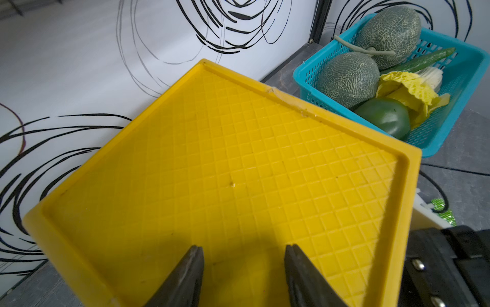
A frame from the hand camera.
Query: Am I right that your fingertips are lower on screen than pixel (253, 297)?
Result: no
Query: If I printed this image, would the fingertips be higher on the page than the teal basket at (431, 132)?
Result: no
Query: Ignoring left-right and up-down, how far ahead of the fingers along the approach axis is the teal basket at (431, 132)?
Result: roughly 0.204 metres
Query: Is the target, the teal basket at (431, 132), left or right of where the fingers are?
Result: right
